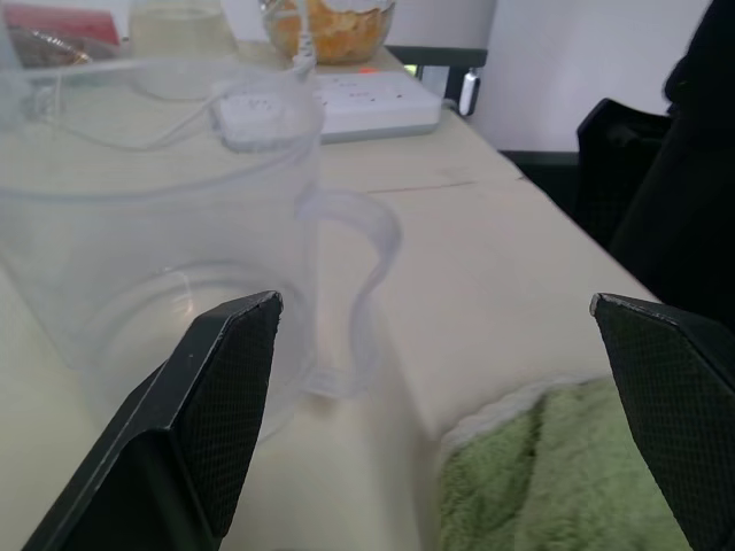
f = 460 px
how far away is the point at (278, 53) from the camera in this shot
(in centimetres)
50.7 cm or so.
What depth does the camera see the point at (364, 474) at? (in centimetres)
Looks like 15.7 cm.
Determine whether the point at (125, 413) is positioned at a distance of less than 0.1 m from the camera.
yep
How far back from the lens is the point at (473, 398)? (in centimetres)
That's 18.4 cm.
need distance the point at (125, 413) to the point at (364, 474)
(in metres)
About 0.115 m apart.
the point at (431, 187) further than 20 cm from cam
yep
